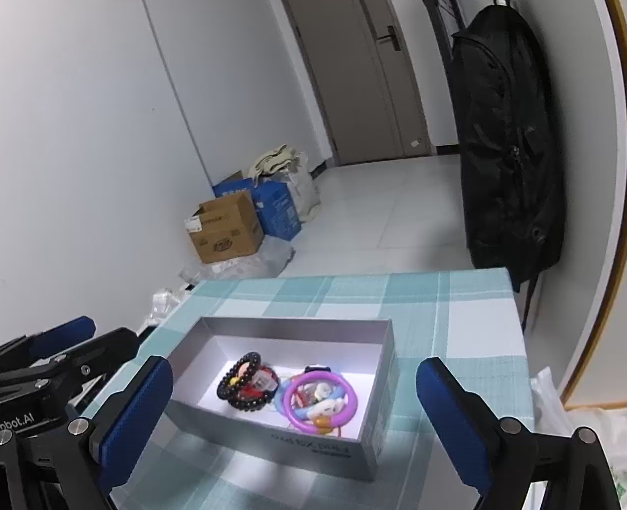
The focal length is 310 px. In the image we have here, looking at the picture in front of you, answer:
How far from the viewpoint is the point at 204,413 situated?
179mm

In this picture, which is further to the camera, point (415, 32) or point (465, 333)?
point (415, 32)

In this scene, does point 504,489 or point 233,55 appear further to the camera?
point 233,55

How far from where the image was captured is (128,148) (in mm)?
1010

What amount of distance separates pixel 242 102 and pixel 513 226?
5.529 ft

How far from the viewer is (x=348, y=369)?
247 mm

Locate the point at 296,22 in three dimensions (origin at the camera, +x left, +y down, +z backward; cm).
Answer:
(10.7, -192.1, -202.5)

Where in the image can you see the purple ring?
[350,405]

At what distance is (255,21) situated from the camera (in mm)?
1743

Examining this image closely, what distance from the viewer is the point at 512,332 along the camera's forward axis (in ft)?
0.746

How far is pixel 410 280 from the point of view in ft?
1.130

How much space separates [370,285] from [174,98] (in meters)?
1.333

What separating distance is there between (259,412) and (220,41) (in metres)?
1.906

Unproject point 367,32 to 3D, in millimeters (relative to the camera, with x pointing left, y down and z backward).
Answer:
(-434, -1700, -1904)

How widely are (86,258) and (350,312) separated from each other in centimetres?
98.6

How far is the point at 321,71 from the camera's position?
222.4cm

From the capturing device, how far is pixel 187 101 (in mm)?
1271

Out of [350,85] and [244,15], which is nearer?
[244,15]

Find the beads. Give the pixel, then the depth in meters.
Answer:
(232, 387), 0.244 meters

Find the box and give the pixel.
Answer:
(287, 327)
